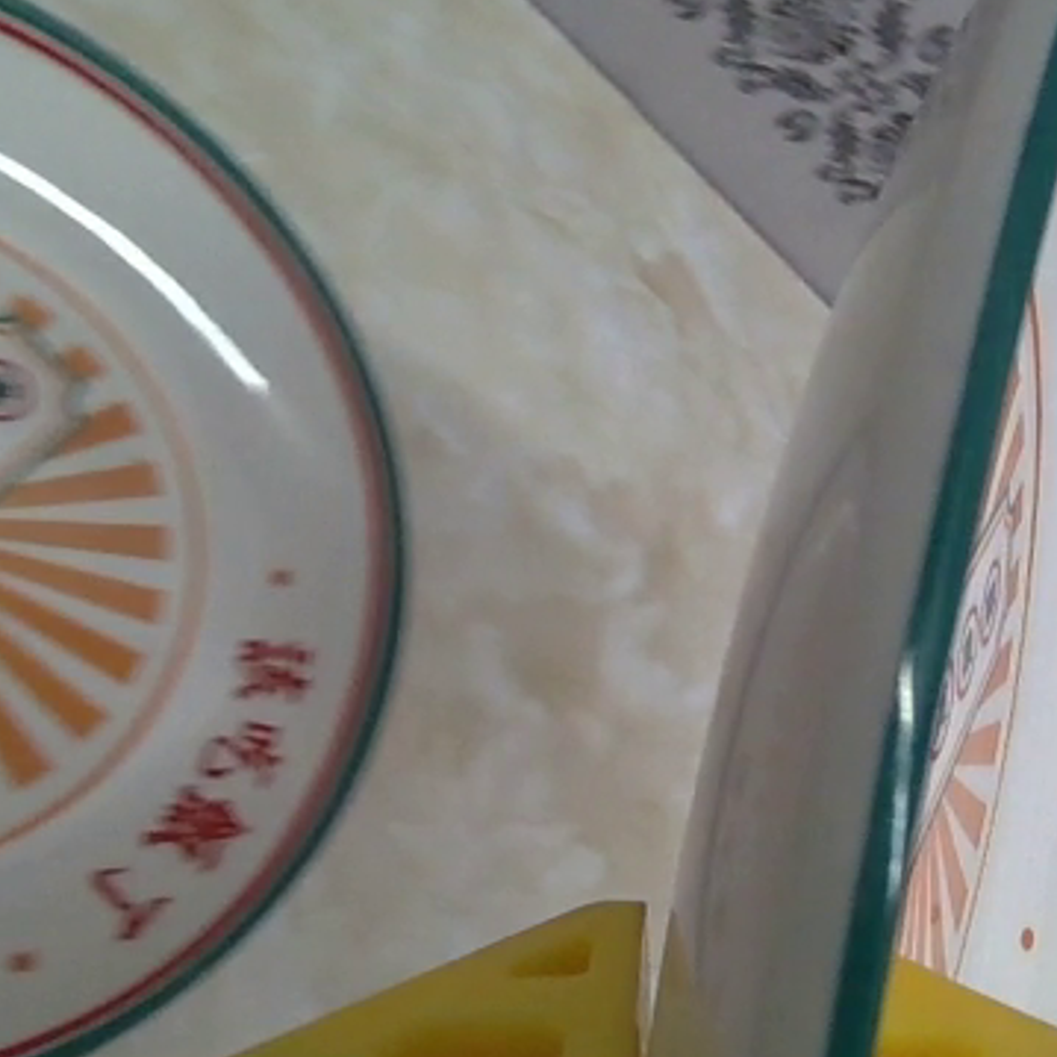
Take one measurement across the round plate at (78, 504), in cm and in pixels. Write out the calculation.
Physical size ≈ 19.6 cm
Edge pixels: (78, 36), (78, 1049)
Apparent size = 1049 - 36 = 1013 px
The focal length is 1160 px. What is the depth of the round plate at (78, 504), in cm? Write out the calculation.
Distance = focal length · physical size / apparent size = 1160 · 19.6 / 1013 = 22.4 cm
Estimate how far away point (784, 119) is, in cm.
40.0
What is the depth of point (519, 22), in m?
0.367
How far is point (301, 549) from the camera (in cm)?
26.1
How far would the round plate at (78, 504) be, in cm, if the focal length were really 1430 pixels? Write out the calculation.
Distance = focal length · physical size / apparent size = 1430 · 19.6 / 1013 = 27.7 cm
